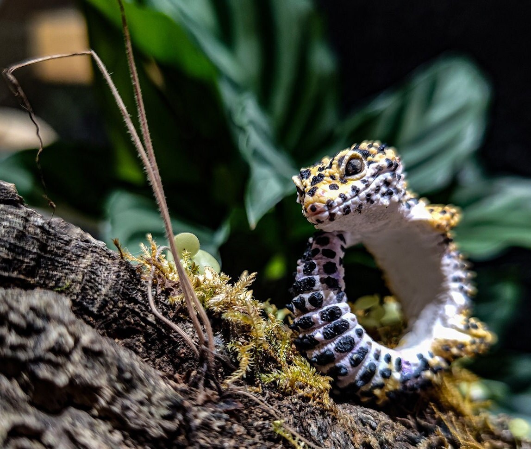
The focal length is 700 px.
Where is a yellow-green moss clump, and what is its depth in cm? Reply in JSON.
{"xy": [244, 325], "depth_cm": 15.9}
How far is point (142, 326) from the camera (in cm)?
15.0
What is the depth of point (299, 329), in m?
0.168
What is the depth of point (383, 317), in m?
0.206
